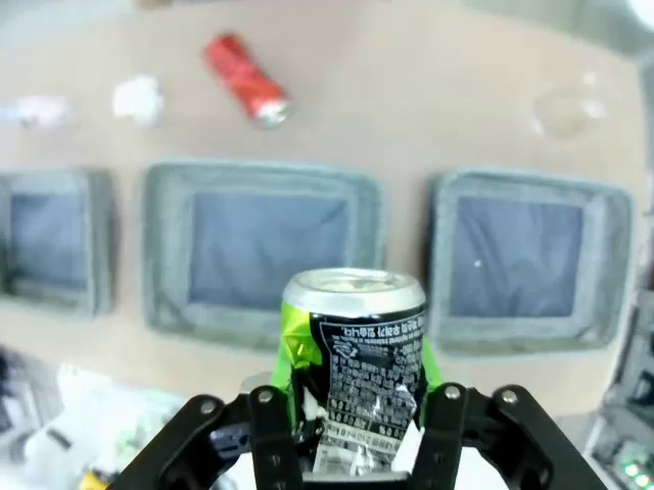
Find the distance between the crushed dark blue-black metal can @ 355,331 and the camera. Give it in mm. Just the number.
117

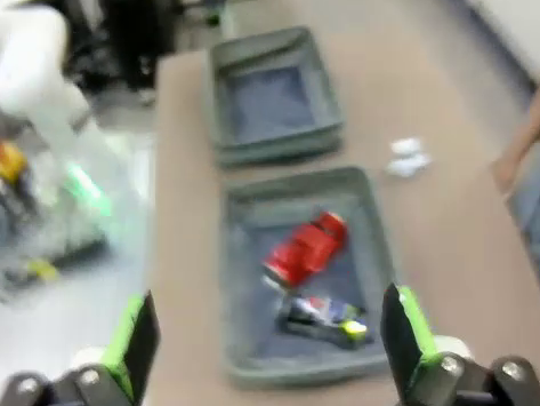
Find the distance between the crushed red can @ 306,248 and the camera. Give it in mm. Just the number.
565

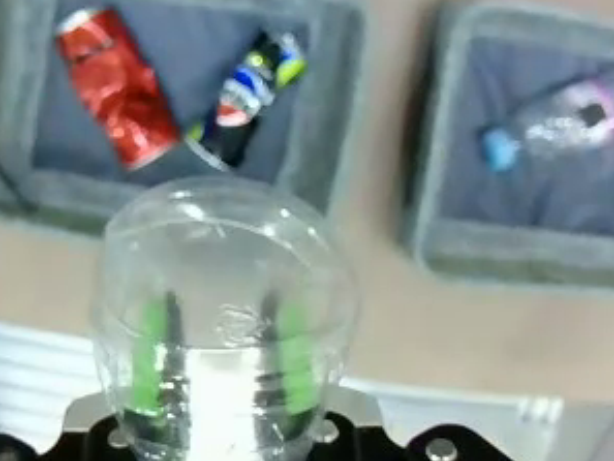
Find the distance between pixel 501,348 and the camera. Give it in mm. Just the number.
723

